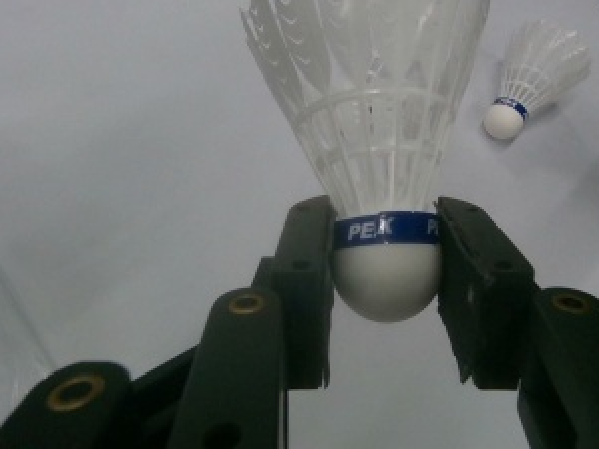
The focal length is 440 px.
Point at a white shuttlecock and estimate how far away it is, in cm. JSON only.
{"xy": [547, 55], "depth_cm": 29.9}
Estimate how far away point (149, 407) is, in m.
0.06
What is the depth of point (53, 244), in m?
0.21
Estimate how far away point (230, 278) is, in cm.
22.9
